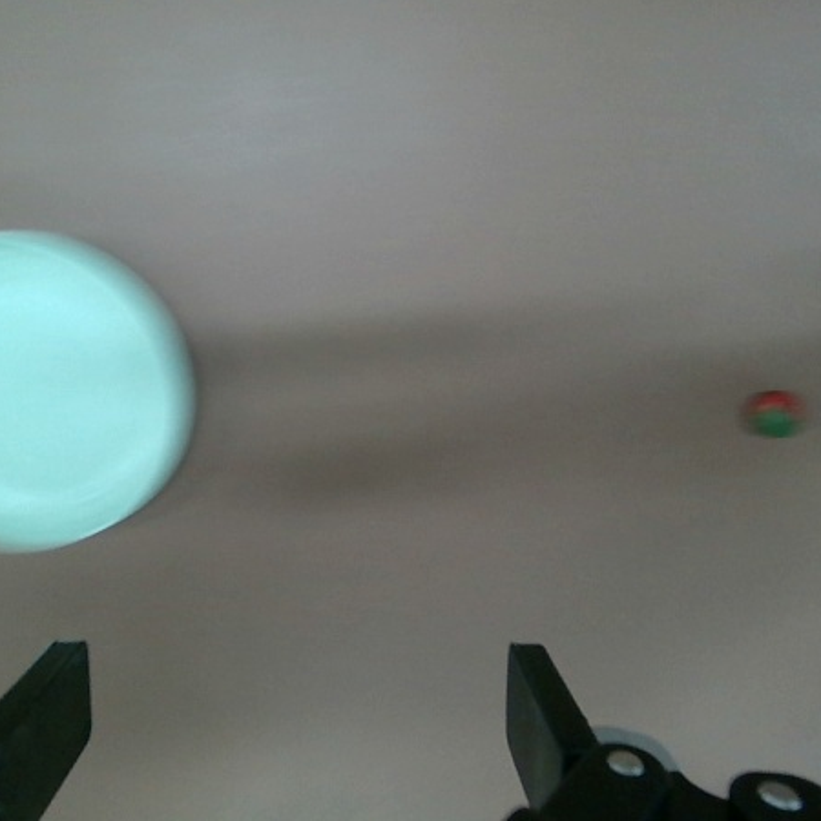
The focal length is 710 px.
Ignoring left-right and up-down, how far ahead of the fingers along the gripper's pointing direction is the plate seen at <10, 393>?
roughly 293 mm

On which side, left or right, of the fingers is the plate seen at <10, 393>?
left

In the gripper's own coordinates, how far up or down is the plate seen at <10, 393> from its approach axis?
up by 35 mm

